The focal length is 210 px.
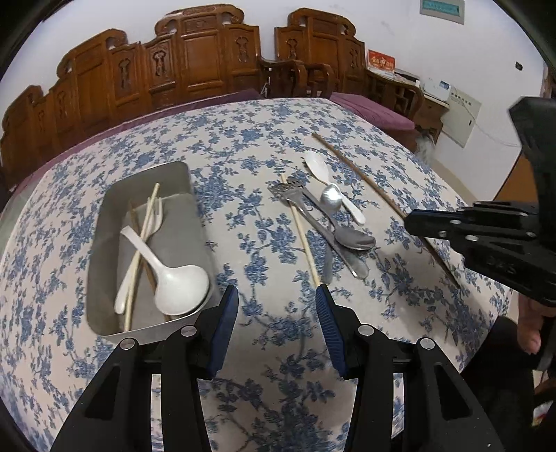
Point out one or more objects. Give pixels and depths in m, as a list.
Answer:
- light chopstick (301, 231): 0.244 m
- metal fork (292, 198): 0.284 m
- grey tray (104, 223): 0.192 m
- blue floral cloth (243, 146): 0.376 m
- white spoon (174, 282): 0.180 m

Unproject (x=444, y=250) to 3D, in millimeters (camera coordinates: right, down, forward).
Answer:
(242, 20, 241)

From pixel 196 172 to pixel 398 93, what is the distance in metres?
1.394

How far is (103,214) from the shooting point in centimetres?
19.3

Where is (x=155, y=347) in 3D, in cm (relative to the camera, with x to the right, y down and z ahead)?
(-5.1, 4.6, 6.9)

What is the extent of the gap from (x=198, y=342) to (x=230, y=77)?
1.341 metres

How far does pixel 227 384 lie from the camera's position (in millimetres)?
143

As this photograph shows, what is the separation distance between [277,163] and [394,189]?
20.5cm

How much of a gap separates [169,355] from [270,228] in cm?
20.0

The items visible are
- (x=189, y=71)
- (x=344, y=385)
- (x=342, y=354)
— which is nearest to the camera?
(x=342, y=354)

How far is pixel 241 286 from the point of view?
20.3 centimetres

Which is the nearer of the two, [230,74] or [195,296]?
[195,296]

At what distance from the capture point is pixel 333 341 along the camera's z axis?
8.3cm

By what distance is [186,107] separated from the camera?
88.5 centimetres

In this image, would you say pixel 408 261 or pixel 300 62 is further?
pixel 300 62

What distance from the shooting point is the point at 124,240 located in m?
0.225

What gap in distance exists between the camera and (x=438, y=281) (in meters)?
0.209

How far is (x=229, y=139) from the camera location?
1.302 feet
